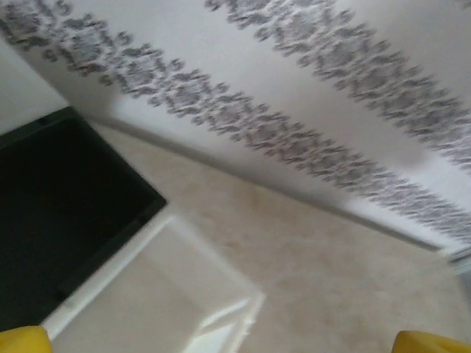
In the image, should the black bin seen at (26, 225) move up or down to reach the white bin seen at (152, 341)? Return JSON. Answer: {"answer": "down"}
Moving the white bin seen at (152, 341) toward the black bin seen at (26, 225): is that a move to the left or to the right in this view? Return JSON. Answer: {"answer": "left"}
